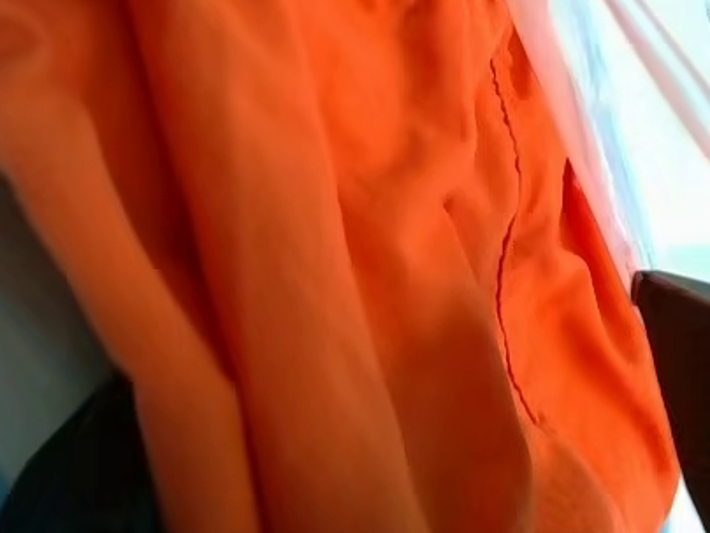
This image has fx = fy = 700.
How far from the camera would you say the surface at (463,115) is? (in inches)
5.1 inches.
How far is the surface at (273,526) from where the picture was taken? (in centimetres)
6.8 centimetres.
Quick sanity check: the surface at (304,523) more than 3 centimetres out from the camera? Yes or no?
Yes.
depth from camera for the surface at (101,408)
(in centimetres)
6.7 centimetres.
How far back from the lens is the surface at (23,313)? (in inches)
3.2 inches.
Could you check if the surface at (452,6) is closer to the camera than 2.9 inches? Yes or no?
No.
